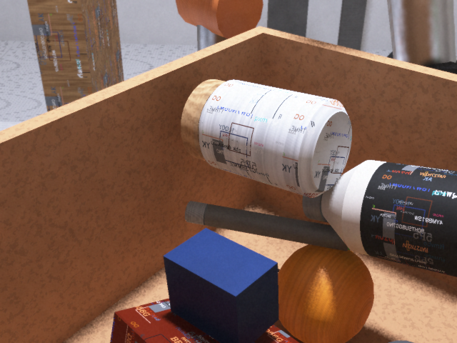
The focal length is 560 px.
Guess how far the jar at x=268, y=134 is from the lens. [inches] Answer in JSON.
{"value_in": 13.0}

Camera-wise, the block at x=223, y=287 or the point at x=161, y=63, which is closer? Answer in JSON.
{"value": "block at x=223, y=287"}

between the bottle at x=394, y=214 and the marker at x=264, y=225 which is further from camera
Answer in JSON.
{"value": "marker"}

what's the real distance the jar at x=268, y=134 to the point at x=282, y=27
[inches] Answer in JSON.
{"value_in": 59.3}

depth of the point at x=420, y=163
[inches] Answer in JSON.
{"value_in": 16.8}

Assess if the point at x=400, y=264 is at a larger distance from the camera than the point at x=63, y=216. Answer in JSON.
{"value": true}

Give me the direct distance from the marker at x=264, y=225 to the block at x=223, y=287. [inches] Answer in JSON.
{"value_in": 4.6}

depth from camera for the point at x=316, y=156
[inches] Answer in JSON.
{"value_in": 12.7}

